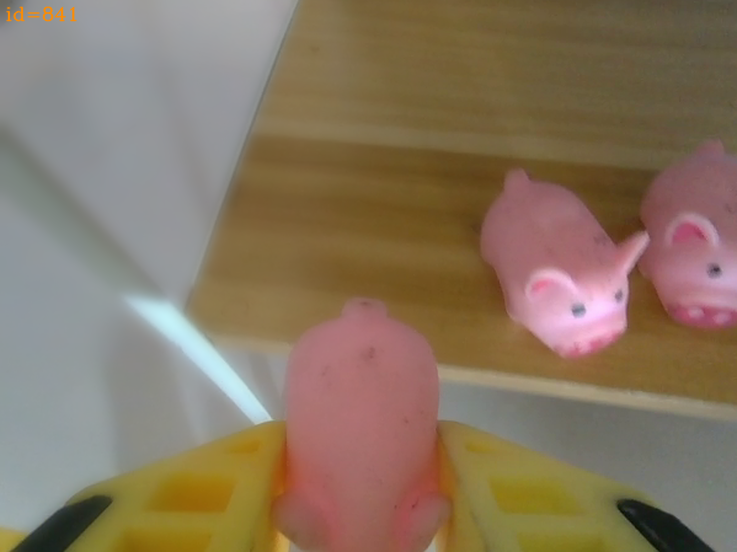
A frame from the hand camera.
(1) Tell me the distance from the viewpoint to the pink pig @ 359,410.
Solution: About 3.0 inches
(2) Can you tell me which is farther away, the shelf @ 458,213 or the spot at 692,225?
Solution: The shelf @ 458,213
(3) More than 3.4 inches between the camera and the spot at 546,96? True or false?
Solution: True
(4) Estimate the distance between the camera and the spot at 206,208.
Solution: About 14.2 inches
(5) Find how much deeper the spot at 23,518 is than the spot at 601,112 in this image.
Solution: About 3.4 inches
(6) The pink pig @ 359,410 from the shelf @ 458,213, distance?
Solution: About 3.8 inches
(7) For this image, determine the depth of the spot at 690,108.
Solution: About 7.0 inches
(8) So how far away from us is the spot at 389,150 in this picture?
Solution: About 6.8 inches
